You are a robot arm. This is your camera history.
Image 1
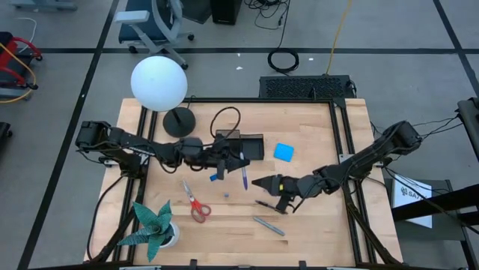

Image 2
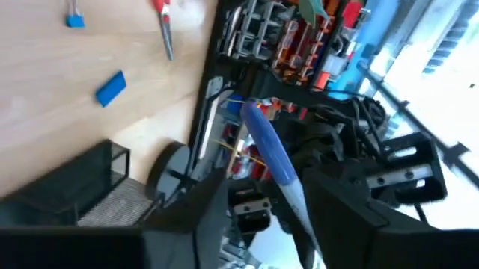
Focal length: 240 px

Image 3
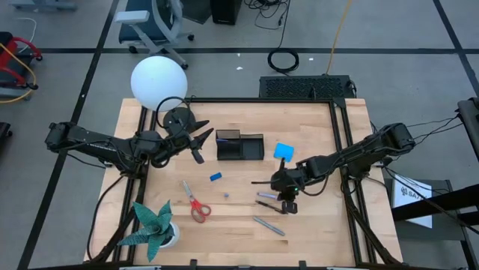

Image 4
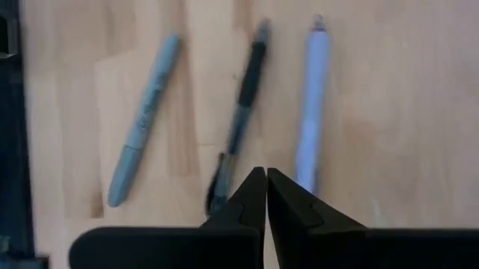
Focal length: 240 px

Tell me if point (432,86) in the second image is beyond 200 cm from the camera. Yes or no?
yes
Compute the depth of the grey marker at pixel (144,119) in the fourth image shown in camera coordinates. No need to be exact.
17 cm, roughly.
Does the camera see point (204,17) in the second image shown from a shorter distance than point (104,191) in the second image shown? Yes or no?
no
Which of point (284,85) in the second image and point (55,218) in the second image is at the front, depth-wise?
Point (55,218) in the second image is nearer the lens.
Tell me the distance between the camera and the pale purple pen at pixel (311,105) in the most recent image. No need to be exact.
Looks like 14 cm.
